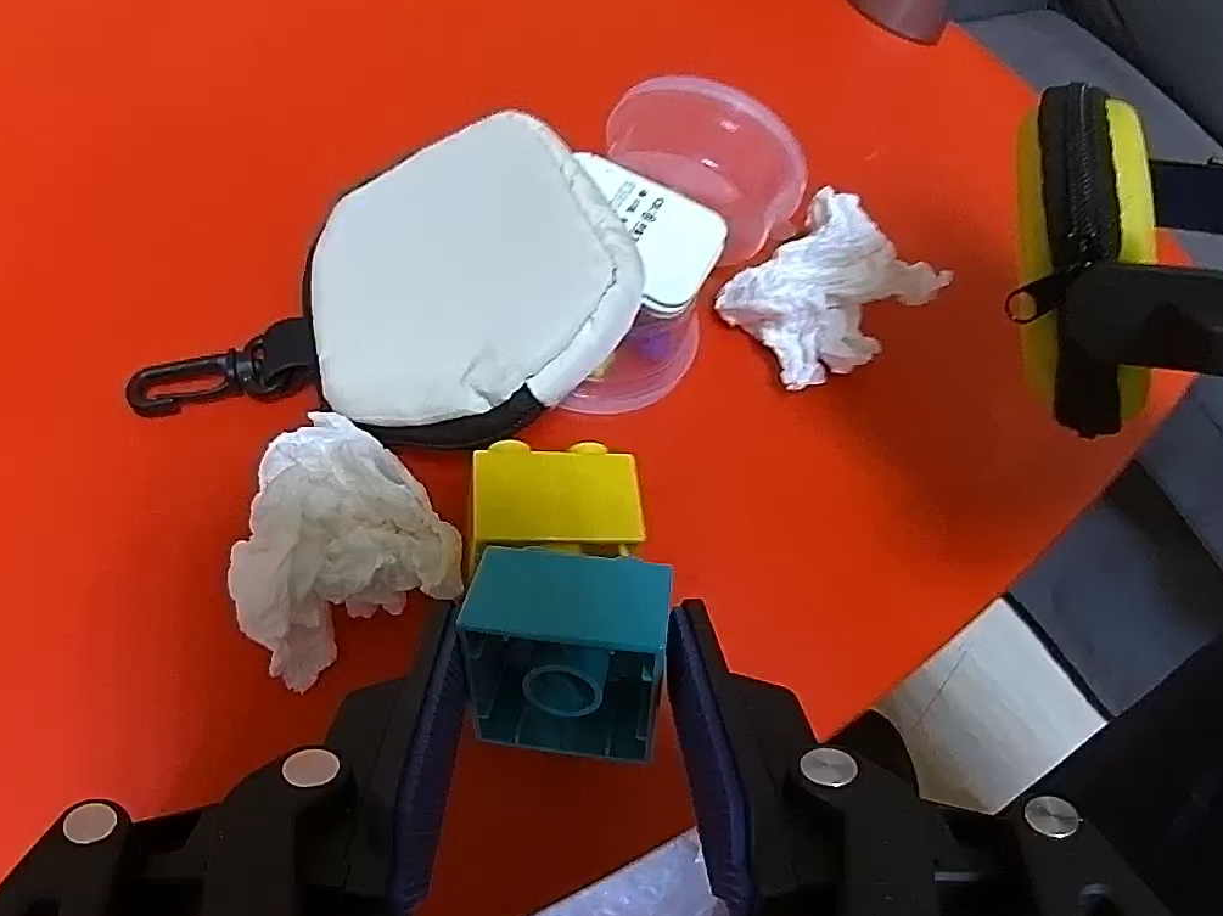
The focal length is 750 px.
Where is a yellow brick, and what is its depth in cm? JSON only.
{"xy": [555, 496], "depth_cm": 13.9}
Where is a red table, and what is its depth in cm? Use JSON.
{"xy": [13, 229], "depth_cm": 18.7}
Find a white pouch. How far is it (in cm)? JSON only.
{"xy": [464, 277], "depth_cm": 15.8}
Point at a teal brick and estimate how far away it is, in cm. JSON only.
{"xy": [567, 667], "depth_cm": 10.8}
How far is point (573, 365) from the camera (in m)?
0.146
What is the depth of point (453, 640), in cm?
10.7
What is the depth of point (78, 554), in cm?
14.4
